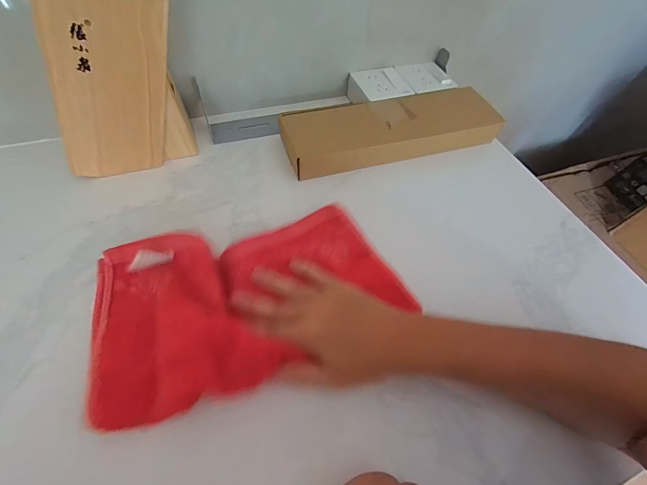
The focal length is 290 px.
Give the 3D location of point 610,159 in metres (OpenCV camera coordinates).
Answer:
(0.877, -0.255, 0.903)

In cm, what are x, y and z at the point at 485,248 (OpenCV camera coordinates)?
(21.1, 0.8, 38.5)

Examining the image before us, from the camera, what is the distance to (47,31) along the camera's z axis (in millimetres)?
267

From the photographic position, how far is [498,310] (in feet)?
1.110

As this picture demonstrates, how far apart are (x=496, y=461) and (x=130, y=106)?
515mm

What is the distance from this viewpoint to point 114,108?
33.6cm

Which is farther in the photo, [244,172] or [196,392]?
[244,172]

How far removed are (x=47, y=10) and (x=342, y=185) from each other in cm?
33.5

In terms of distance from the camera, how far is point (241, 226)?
14.59 inches

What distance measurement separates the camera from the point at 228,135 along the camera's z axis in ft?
1.504

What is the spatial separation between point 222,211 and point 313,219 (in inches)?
4.80

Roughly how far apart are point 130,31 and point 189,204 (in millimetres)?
184

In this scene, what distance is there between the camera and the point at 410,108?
0.473m

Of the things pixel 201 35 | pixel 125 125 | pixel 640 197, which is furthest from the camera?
pixel 640 197

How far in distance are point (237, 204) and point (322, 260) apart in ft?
0.488

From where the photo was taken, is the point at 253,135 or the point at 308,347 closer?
the point at 308,347

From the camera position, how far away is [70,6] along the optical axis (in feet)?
0.851

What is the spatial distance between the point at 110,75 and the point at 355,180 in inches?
12.06

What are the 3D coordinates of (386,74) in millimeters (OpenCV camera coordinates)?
(109, -294, 516)

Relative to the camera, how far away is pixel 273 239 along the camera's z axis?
0.332 meters

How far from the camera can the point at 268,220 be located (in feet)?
1.236

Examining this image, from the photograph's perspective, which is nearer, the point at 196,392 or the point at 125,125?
the point at 196,392

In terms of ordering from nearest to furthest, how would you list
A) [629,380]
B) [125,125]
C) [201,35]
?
[629,380] < [125,125] < [201,35]
